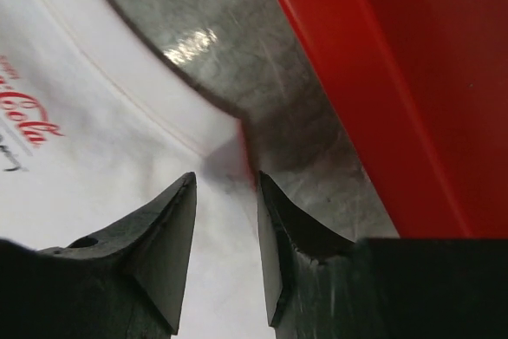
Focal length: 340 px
* **end effector advance needed to reach the white cloth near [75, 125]:** 3.2 cm
* **the white cloth horizontal side vs hand:** Left
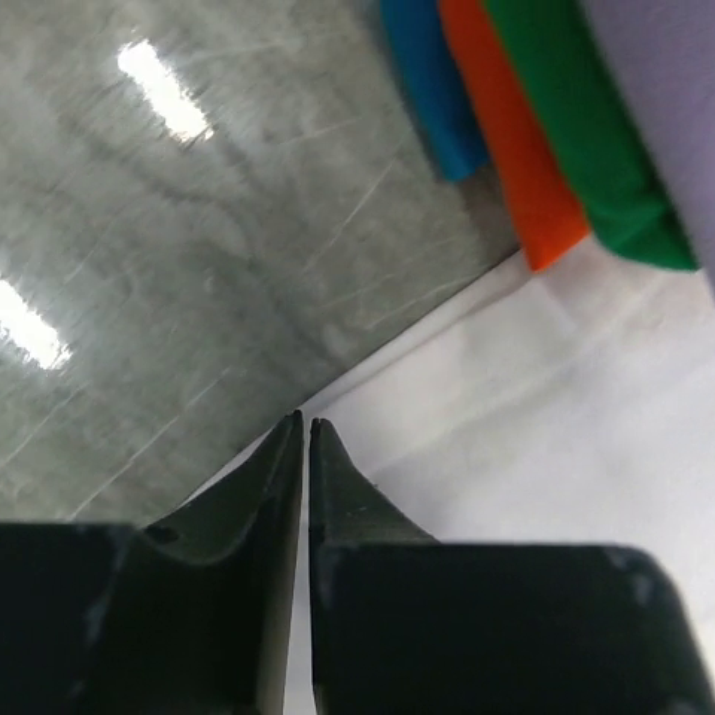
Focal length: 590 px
* **the cloth near [711, 73] horizontal side vs hand:** Right
